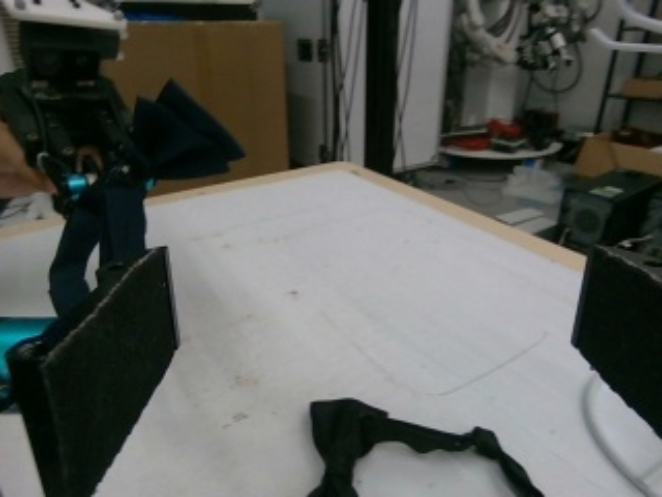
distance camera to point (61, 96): 288 millimetres
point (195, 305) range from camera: 391 millimetres
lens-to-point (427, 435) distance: 242 millimetres
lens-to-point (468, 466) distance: 244 millimetres
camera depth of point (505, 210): 2310 millimetres
